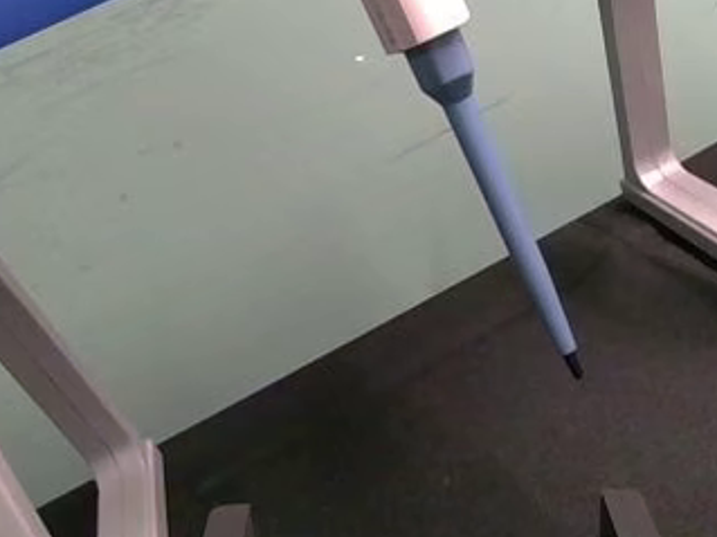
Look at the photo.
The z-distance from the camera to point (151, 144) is 0.668 m.
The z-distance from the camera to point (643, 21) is 0.365 m.
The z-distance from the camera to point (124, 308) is 0.716 m.
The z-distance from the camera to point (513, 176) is 0.776 m.
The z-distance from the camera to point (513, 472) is 0.325 m.
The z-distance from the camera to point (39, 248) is 0.675 m.
